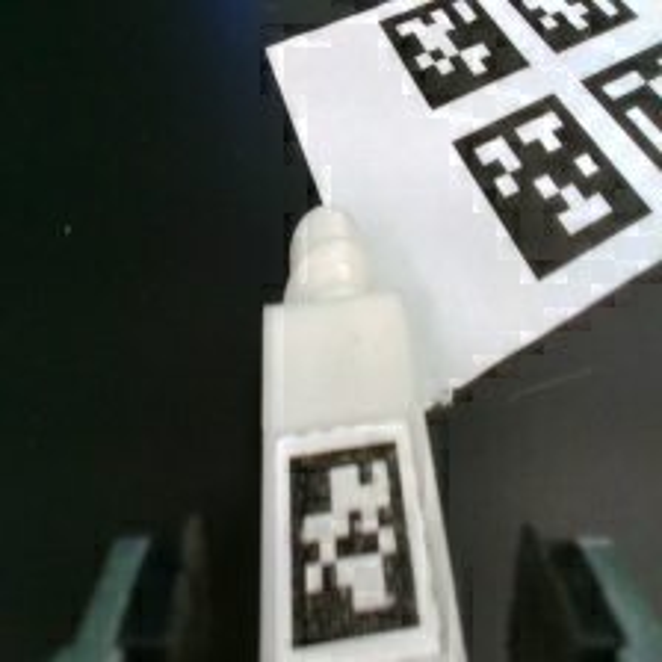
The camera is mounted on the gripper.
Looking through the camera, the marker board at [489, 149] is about 170mm away.
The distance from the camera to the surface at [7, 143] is 180mm.
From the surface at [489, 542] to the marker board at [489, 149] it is 92mm.
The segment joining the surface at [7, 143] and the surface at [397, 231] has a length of 151mm.
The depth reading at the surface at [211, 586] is 104mm.
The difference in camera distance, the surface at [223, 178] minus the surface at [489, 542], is 59mm.
